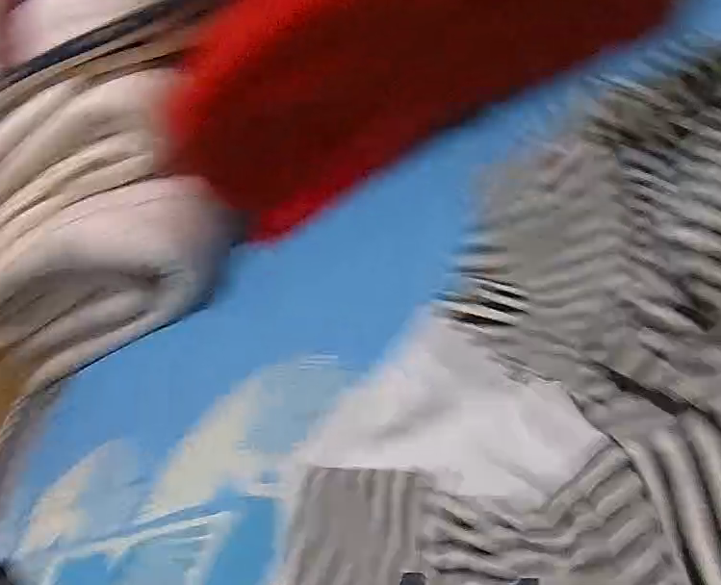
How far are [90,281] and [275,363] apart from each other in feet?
1.506

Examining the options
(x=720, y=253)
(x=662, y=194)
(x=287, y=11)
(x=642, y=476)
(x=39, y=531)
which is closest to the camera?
(x=642, y=476)

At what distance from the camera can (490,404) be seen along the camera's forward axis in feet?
1.413

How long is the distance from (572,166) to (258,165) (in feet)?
1.497

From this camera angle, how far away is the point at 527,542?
334 mm

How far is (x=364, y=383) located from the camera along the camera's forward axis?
54.7 centimetres

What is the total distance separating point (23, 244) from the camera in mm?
997

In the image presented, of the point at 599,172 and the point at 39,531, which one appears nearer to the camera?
the point at 599,172

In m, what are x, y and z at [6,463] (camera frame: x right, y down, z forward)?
(-0.621, 0.262, 1.113)

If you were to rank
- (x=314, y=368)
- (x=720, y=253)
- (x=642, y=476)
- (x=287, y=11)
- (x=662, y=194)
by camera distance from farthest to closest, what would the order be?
(x=287, y=11)
(x=314, y=368)
(x=662, y=194)
(x=720, y=253)
(x=642, y=476)

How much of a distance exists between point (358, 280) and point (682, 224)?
34.7 centimetres

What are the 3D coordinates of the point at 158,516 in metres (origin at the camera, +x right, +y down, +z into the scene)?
(-0.194, 0.201, 0.634)

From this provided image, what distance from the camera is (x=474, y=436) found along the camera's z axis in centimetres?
42.0

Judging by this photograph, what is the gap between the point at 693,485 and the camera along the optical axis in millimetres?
293

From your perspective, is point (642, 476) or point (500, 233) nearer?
point (642, 476)

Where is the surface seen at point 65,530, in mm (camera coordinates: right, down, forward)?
(-363, 266, 781)

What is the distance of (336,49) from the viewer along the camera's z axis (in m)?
0.726

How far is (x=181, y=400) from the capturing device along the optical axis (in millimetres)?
782

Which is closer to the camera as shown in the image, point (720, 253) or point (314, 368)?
point (720, 253)

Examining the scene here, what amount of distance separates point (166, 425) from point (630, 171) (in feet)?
1.815

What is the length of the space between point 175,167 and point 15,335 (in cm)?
48.8

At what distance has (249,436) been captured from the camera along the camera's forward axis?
2.020ft

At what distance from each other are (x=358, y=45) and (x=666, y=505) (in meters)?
0.573
